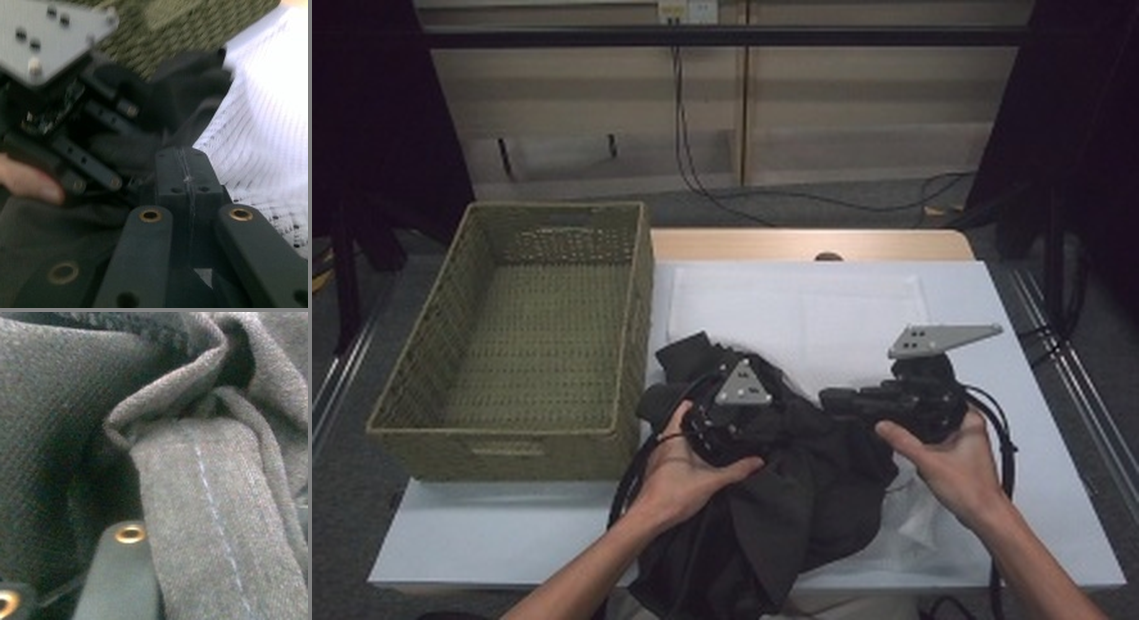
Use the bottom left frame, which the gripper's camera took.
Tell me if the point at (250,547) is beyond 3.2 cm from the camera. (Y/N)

Y

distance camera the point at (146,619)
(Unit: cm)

approx. 5.7 cm

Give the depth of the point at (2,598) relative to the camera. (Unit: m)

approx. 0.066 m

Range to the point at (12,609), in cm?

approx. 6.3 cm

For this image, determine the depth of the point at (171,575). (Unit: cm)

approx. 6.7 cm

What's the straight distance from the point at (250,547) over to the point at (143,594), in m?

approx. 0.021 m

